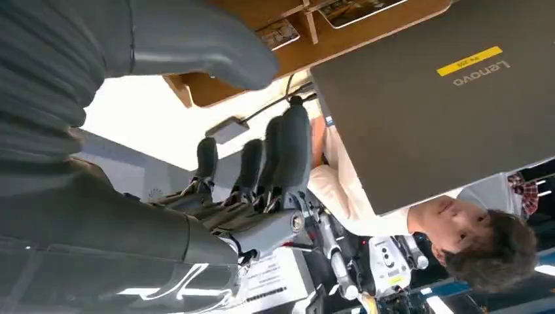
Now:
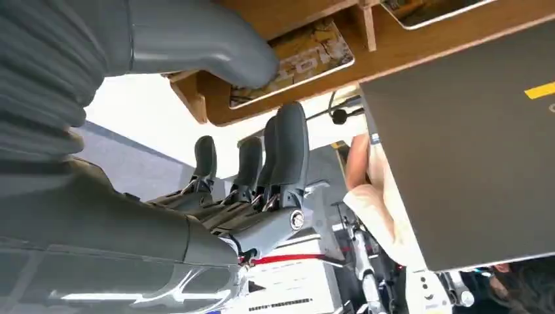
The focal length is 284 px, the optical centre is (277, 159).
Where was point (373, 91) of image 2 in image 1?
[322, 77]
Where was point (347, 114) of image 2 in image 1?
[303, 99]
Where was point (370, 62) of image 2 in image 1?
[315, 51]
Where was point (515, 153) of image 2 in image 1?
[432, 118]
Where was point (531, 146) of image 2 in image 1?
[442, 112]
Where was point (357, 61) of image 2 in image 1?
[305, 51]
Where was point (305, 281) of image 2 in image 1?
[279, 270]
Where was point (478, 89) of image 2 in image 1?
[404, 71]
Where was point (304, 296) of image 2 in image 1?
[278, 285]
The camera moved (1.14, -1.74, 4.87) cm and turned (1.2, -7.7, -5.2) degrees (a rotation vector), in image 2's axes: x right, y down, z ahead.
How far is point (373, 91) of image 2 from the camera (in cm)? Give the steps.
In image 1: (322, 77)
Lens distortion: small
With the camera's turn undone = (322, 77) rotated by (-1.2, 7.7, 5.2) degrees = (369, 87)
Disparity in x = 369 - 373 = -4 px, too small to triangulate
Depth ≈ 36.0 cm
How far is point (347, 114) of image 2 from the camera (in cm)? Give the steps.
In image 1: (303, 99)
Lens distortion: small
With the camera's turn undone = (303, 99) rotated by (-1.2, 7.7, 5.2) degrees = (347, 108)
Disparity in y = 108 - 114 = -6 px, too small to triangulate
Depth ≈ 45.0 cm
